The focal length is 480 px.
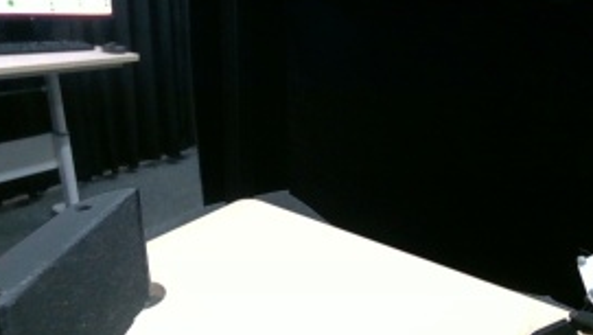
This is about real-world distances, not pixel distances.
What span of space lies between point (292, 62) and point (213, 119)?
357mm

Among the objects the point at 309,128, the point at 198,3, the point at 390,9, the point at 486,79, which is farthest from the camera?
the point at 309,128

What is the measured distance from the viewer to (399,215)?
1.55 m

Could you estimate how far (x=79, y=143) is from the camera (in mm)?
2407

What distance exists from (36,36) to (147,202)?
0.84m

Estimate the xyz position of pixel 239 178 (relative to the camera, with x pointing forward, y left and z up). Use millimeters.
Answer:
(1795, 208, -41)

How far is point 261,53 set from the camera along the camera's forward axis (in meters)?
1.71

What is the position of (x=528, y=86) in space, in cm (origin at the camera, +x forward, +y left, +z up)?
(115.4, -58.3, 20.4)

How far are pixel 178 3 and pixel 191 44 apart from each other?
1.08m

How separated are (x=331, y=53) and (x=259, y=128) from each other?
398 millimetres

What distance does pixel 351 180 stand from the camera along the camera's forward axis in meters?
1.67

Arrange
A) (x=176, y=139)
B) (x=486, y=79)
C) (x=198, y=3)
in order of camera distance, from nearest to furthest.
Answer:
(x=486, y=79) → (x=198, y=3) → (x=176, y=139)

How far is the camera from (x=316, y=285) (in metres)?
0.51

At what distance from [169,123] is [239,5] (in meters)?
1.31

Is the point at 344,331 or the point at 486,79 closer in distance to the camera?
the point at 344,331

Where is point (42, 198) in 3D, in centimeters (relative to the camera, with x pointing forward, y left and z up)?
(232.6, 119.4, -14.6)

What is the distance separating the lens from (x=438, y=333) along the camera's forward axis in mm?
444

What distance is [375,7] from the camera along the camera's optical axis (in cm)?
142.4

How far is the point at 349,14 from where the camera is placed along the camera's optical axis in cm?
149.8

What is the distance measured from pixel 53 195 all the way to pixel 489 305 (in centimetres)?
231.9

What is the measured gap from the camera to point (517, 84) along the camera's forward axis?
1.17m

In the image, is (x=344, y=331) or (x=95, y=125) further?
(x=95, y=125)

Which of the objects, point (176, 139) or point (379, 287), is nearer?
point (379, 287)
